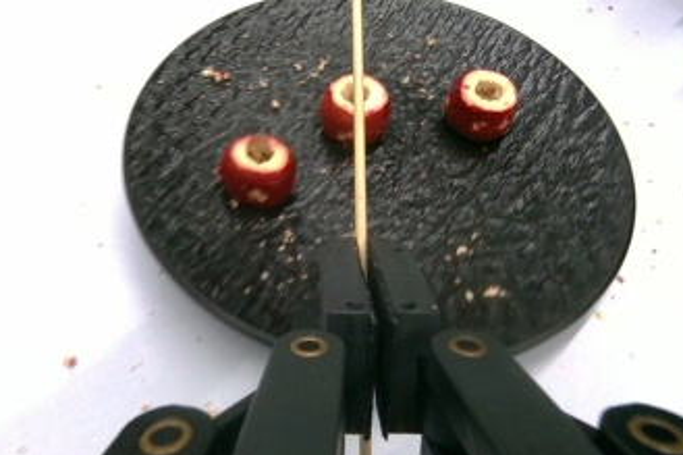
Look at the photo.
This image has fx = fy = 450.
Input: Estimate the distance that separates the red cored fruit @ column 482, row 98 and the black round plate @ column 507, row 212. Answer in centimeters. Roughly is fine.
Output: 6 centimeters
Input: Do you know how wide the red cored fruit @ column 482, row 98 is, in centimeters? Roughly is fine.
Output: 3 centimeters
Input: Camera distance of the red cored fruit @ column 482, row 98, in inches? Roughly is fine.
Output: 8 inches
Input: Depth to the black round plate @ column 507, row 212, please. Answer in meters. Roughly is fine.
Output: 0.18 meters
